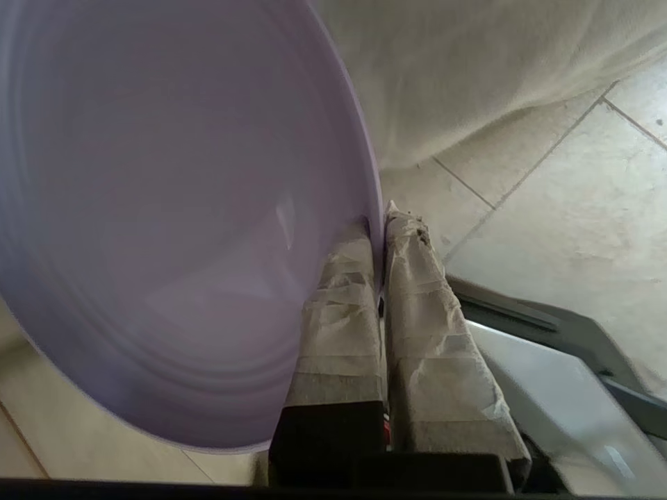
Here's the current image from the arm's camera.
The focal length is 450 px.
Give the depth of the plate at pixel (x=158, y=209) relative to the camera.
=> 19.8 cm
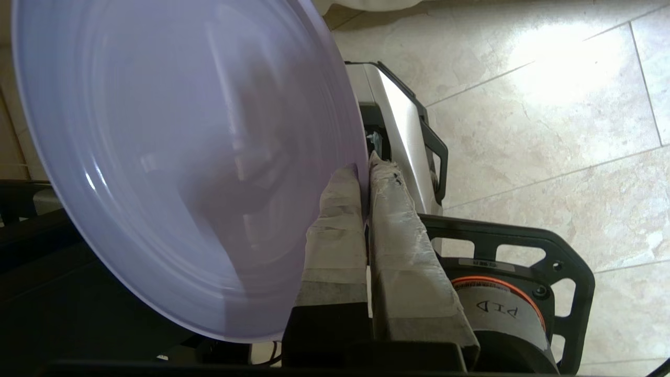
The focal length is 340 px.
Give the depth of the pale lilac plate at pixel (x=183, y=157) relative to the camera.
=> 19.6 cm
